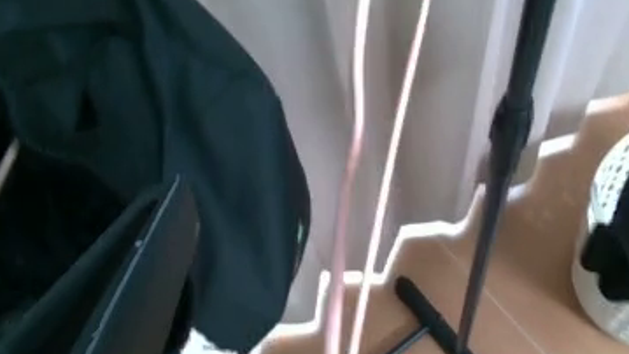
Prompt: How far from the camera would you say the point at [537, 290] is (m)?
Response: Around 1.236 m.

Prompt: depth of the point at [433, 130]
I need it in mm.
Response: The camera is 1004 mm from the point at [433, 130].

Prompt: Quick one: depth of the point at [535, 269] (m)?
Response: The depth is 1.263 m.

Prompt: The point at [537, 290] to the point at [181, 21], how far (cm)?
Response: It's about 107.1 cm.

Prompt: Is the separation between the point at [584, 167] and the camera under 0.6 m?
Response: no

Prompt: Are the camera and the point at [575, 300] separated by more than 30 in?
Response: yes

